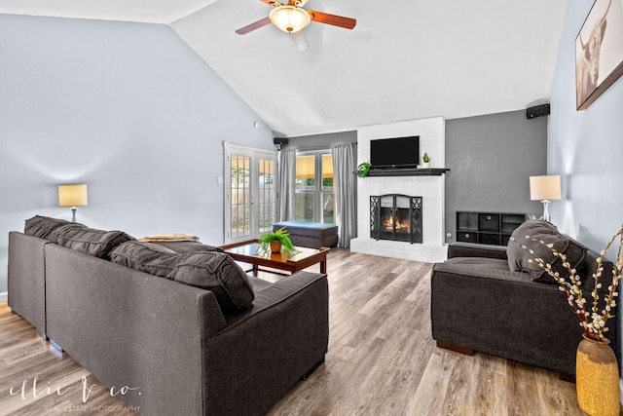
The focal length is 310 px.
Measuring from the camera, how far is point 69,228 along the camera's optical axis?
2312 mm

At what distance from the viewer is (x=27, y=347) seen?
7.57 feet

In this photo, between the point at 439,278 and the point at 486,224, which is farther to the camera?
the point at 486,224

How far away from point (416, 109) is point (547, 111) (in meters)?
1.82

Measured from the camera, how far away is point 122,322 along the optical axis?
155 centimetres

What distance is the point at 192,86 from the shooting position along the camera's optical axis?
5.27 metres

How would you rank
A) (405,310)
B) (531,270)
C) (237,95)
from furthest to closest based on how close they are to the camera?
(237,95), (405,310), (531,270)

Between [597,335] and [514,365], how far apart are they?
2.05ft

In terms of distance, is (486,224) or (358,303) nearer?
(358,303)

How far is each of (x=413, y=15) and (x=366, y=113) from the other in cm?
204

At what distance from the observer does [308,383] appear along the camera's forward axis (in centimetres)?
188

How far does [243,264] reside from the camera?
185 inches

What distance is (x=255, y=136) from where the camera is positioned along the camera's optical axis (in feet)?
21.7

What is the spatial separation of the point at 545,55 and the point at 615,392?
384 centimetres

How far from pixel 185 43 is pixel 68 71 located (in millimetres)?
1895

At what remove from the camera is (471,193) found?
522 cm

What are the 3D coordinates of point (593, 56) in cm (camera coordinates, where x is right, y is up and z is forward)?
(196, 105, 216)

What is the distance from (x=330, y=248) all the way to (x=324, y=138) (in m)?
2.41

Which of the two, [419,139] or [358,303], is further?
[419,139]

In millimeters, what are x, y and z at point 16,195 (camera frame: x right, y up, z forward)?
(-3255, 139, 3424)

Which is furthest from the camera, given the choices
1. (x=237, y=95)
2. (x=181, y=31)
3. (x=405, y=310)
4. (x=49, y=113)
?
(x=237, y=95)

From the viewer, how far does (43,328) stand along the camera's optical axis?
2344 mm

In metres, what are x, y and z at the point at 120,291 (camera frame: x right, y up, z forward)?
(-0.96, -0.42, 1.55)
